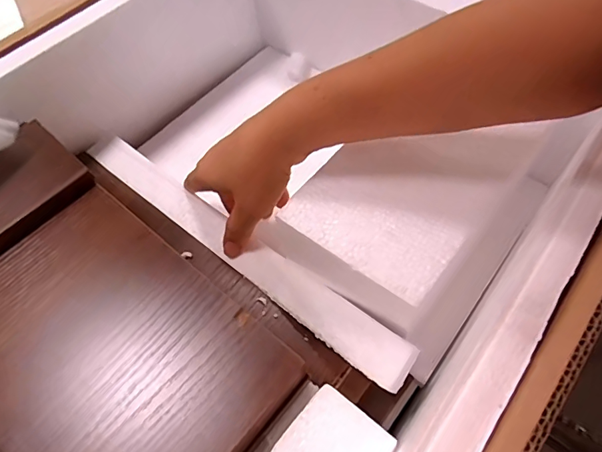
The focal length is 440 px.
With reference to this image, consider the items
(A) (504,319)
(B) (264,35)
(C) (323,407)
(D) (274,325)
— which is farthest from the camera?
(B) (264,35)

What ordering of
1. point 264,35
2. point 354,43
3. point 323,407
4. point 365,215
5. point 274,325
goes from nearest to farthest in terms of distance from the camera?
point 323,407 < point 365,215 < point 274,325 < point 354,43 < point 264,35

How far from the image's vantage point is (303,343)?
329 millimetres

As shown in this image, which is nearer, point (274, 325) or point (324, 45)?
point (274, 325)

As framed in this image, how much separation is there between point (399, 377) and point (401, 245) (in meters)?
0.084

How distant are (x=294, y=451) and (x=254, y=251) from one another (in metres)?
0.161

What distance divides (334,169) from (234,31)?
339 mm

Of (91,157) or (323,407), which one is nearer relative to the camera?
(323,407)

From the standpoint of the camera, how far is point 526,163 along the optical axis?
303 mm

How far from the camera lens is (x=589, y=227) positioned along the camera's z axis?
26.2cm

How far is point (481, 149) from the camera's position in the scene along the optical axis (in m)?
0.309

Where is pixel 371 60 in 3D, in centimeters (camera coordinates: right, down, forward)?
(4.2, -9.9, 26.6)

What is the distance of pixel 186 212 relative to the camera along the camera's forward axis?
0.397 metres

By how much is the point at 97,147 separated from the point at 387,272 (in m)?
0.329

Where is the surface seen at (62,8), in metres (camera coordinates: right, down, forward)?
(-1.295, -1.182, 2.409)

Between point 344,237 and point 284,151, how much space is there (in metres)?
0.070

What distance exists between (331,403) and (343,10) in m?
0.387

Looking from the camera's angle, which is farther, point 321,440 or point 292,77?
point 292,77

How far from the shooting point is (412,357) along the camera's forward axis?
282 mm

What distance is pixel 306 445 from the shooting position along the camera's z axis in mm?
252

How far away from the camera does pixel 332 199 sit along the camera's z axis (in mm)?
300

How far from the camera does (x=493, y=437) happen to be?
0.679 feet

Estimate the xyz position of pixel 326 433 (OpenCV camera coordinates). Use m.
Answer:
(0.015, 0.119, 0.255)
